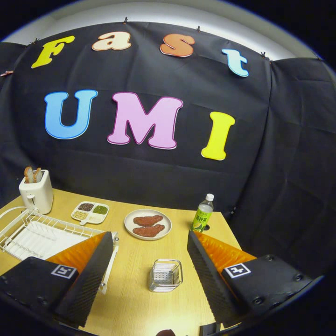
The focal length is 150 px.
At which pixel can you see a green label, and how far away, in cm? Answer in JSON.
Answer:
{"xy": [200, 220], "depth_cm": 58.8}

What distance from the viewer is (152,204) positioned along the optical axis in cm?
88.5

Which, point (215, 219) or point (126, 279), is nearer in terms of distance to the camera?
point (126, 279)

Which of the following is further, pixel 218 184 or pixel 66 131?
pixel 218 184

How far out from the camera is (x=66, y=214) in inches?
21.87

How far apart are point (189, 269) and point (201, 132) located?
0.73 meters

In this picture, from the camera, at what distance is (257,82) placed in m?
0.74

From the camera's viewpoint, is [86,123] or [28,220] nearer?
[28,220]

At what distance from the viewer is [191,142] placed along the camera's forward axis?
0.81m

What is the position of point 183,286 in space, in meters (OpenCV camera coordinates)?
(0.060, 0.411, 0.328)

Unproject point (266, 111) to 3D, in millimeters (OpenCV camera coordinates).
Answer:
(680, -441, 815)

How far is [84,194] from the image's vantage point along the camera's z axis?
2.613 ft

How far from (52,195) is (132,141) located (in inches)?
21.01

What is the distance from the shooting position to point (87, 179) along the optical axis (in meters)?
0.77

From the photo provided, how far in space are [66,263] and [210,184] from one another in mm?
902

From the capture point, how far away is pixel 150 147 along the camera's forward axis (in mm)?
779

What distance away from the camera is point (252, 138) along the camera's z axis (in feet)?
2.81

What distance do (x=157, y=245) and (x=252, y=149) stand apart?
837 mm
